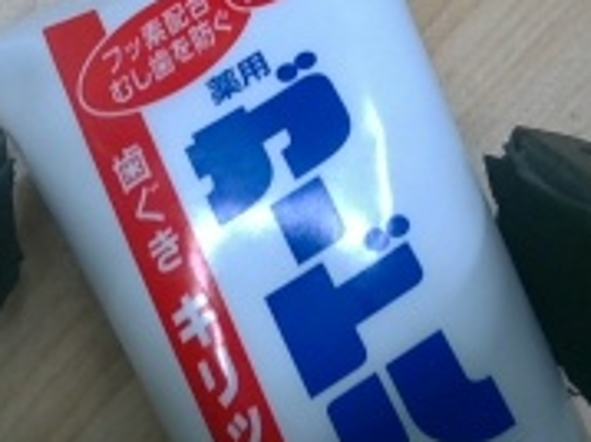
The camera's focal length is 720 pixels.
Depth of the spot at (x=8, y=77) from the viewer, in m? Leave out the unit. 0.084
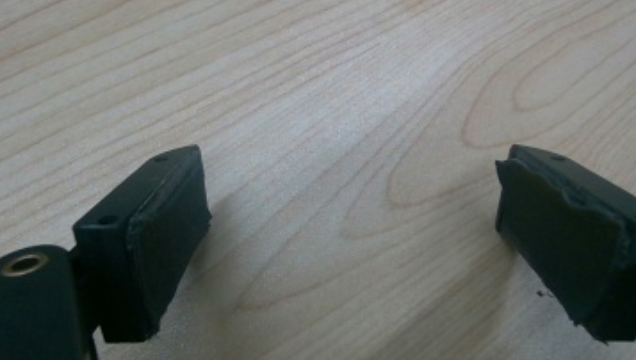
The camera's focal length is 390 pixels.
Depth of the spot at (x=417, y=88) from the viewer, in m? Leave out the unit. 0.120
